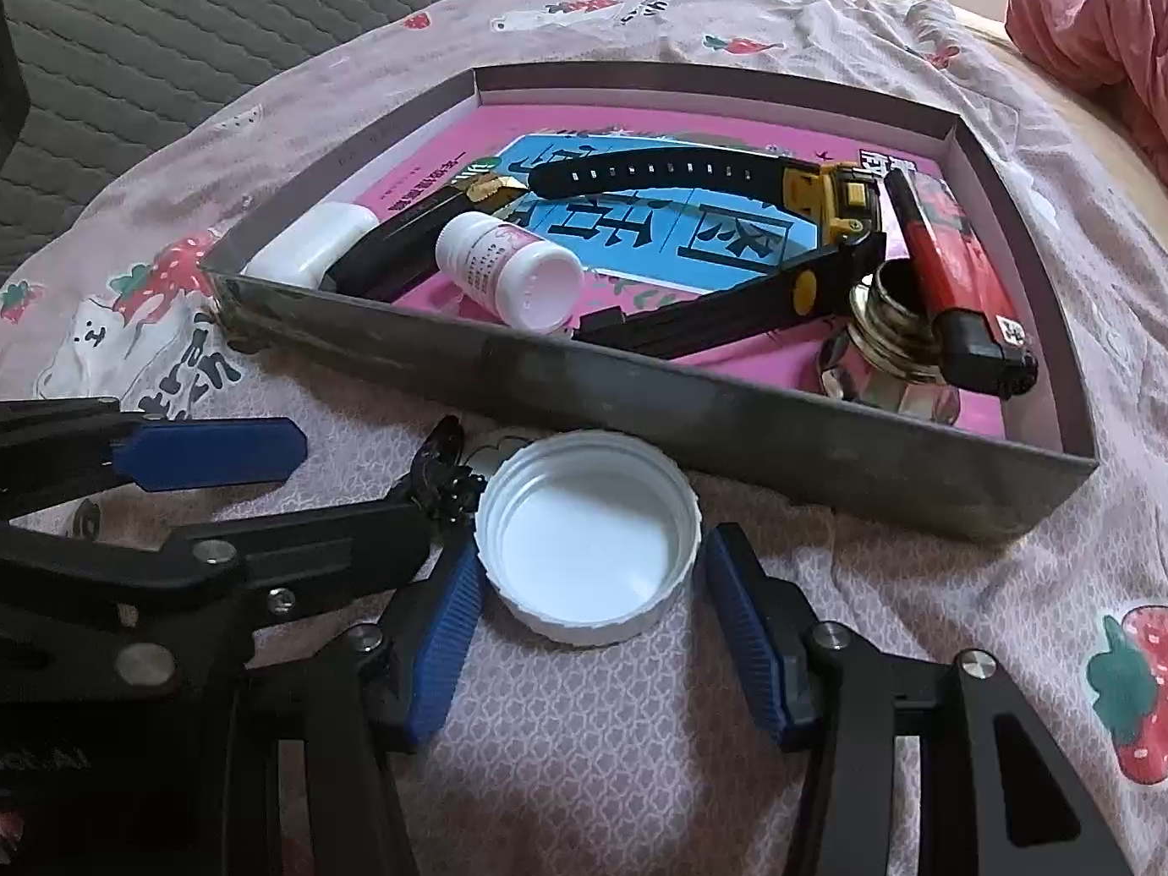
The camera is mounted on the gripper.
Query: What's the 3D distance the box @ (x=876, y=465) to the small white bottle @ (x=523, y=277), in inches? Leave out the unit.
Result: 3.8
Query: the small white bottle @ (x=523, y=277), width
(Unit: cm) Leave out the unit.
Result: 2.4
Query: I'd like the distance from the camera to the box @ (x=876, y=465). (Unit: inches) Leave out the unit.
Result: 3.9
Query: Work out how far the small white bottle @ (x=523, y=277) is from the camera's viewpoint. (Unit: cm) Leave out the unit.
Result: 13.1
